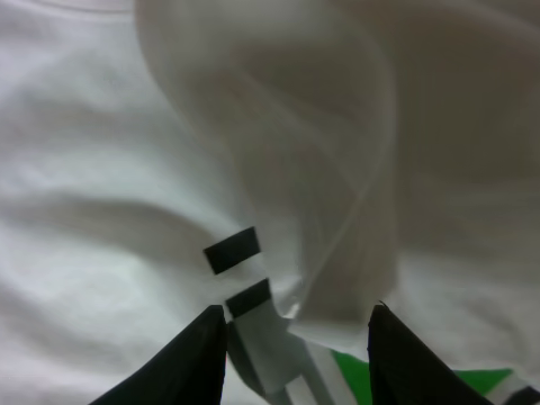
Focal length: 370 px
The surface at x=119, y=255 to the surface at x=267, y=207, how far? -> 5.3 cm
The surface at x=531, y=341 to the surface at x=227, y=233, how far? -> 10.8 cm
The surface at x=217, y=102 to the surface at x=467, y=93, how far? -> 7.8 cm
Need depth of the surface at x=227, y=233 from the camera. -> 12.4 cm
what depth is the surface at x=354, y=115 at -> 11.3 cm
